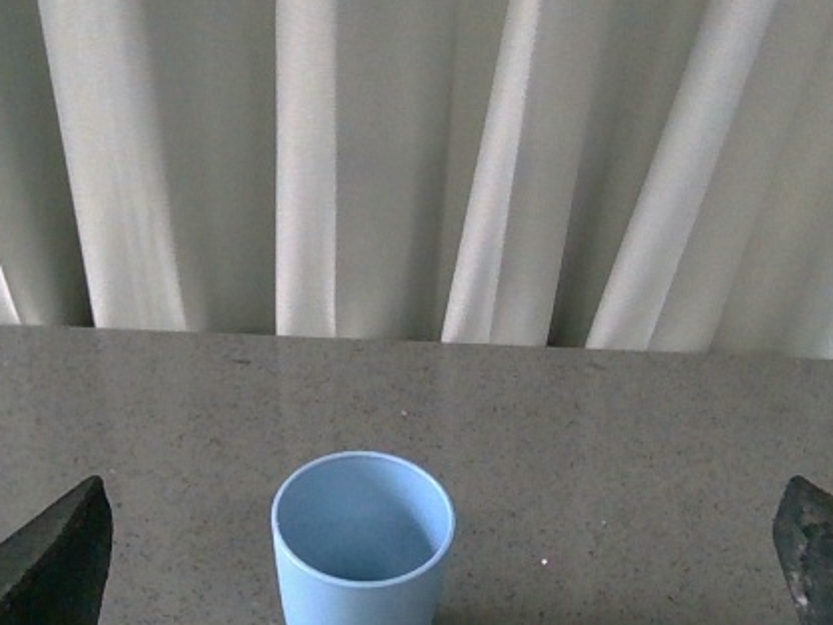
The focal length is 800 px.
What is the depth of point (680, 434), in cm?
55.6
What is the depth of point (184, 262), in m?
0.62
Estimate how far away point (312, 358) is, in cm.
62.8
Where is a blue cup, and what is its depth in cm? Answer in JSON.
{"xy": [364, 522], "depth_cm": 38.5}
